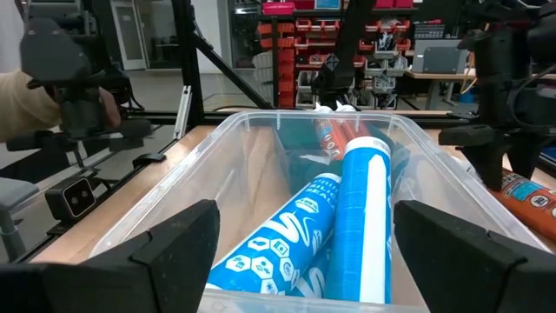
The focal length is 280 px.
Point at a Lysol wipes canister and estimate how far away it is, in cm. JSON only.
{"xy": [261, 269], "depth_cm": 16.1}
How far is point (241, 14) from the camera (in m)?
4.911
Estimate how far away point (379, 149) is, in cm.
26.6
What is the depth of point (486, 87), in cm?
35.3
